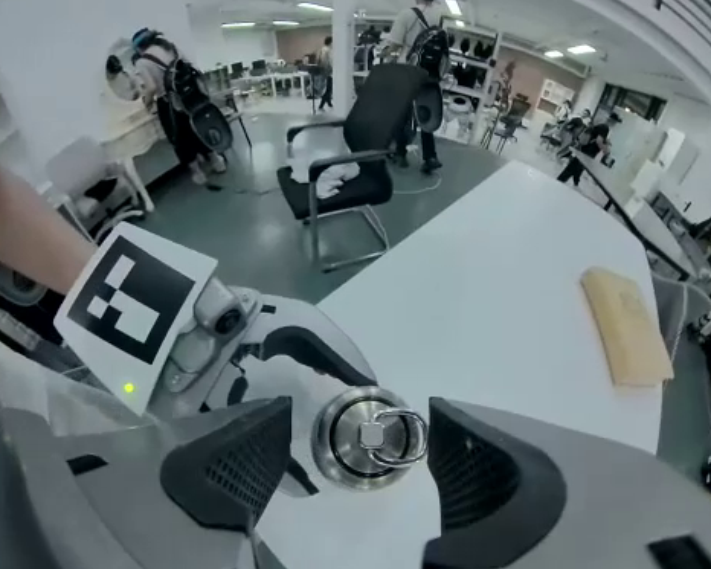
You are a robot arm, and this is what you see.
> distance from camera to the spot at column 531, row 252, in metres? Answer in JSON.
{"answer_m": 0.40}
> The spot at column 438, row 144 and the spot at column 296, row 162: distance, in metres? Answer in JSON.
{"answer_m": 2.55}
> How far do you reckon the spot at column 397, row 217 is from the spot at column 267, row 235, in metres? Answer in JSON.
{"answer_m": 0.96}
